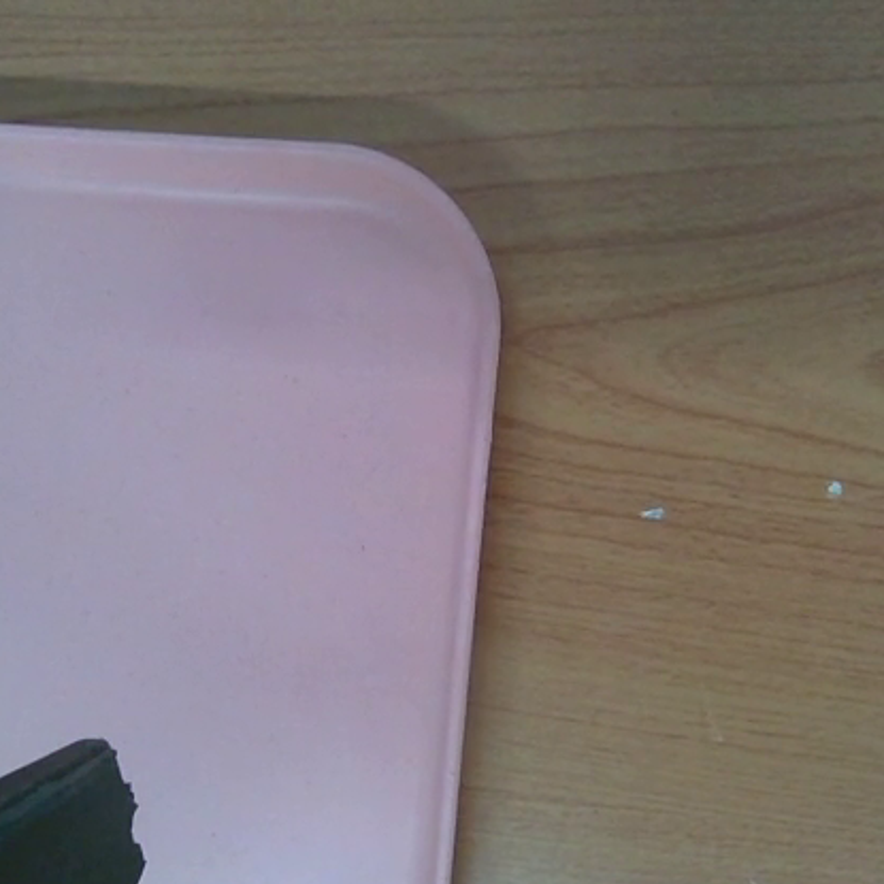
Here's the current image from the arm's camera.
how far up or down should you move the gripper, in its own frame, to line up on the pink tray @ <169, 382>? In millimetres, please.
up: 21
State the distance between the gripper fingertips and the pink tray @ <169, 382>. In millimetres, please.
124
